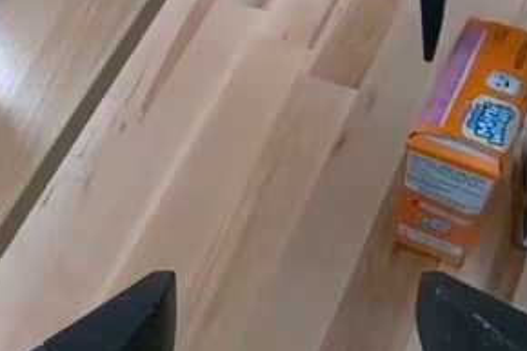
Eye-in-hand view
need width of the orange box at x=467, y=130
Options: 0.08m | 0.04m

0.04m

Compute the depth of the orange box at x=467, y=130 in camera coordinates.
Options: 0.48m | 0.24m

0.24m

